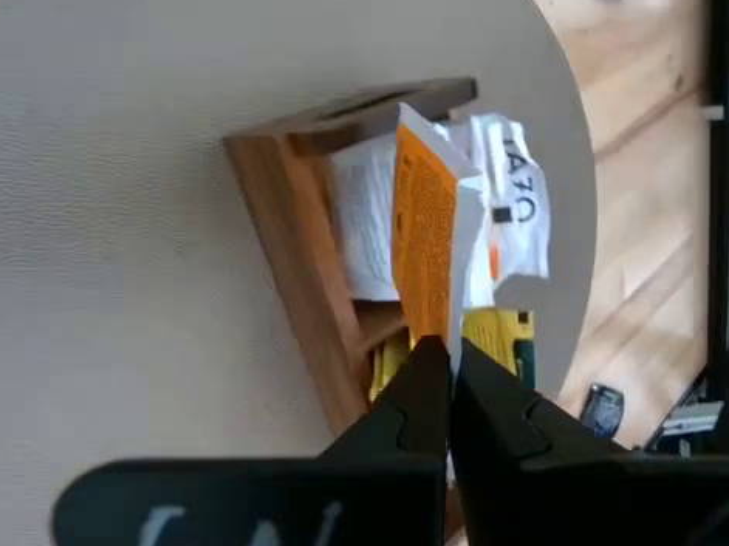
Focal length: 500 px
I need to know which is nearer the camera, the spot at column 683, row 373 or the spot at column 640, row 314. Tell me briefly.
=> The spot at column 640, row 314 is nearer.
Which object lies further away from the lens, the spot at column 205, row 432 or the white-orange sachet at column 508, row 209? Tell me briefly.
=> It would be the spot at column 205, row 432.
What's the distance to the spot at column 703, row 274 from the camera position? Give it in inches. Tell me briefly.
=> The depth is 19.6 in.
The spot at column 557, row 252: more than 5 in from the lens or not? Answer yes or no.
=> Yes.
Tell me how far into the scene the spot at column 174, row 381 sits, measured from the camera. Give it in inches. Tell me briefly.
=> Maybe 7.8 in.
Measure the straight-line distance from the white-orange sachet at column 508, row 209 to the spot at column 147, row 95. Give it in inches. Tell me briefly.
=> approx 5.1 in
